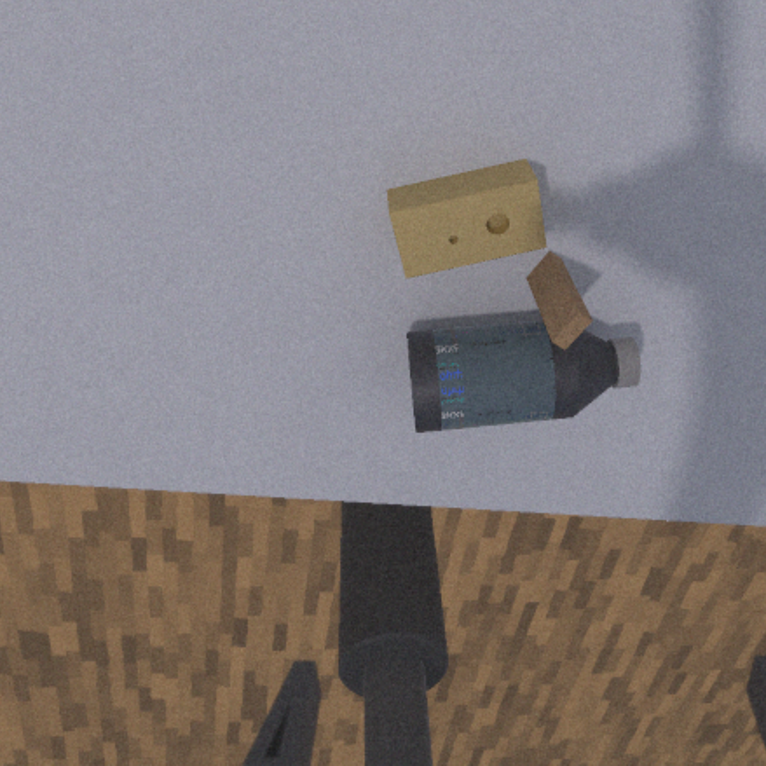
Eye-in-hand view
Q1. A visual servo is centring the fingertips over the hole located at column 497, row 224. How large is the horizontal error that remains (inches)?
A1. Approx. 2.5 inches

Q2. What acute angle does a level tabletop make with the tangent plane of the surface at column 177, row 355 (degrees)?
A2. Approx. 0°

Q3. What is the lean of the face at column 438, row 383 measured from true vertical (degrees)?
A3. Approx. 58°

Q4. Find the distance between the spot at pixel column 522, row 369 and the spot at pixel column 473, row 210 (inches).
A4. Approx. 3.7 inches

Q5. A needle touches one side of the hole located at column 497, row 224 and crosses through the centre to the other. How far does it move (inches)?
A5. Approx. 0.5 inches

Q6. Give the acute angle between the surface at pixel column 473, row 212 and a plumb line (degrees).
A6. Approx. 90°

